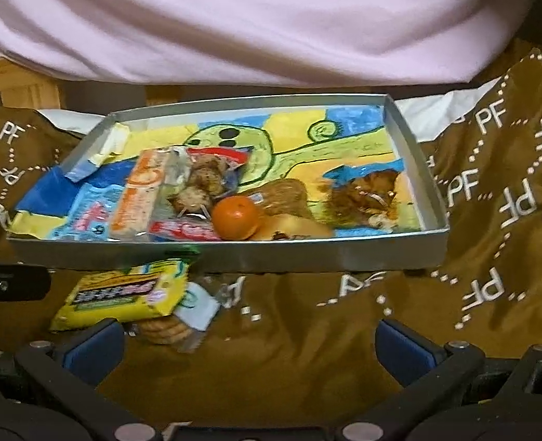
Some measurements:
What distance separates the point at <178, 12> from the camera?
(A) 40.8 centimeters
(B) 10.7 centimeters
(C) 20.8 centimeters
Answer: (A) 40.8 centimeters
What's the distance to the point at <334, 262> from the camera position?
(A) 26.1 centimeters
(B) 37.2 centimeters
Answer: (A) 26.1 centimeters
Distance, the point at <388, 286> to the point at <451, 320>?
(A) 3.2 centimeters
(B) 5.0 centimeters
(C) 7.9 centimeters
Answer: (B) 5.0 centimeters
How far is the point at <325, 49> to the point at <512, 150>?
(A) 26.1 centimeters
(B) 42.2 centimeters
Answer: (A) 26.1 centimeters
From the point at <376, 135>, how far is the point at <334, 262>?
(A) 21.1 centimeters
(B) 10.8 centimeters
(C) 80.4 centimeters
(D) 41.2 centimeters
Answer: (A) 21.1 centimeters
